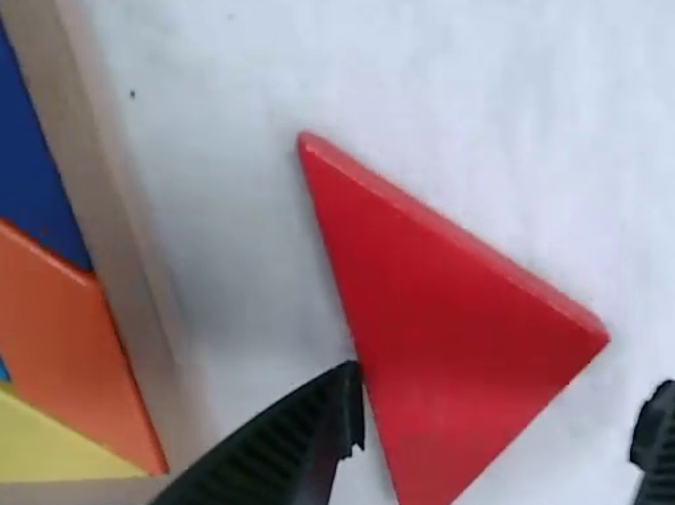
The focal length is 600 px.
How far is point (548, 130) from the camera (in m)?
0.106
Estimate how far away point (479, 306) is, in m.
0.113
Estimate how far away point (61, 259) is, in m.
0.111
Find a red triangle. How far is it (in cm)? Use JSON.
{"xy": [445, 340], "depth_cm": 11.8}
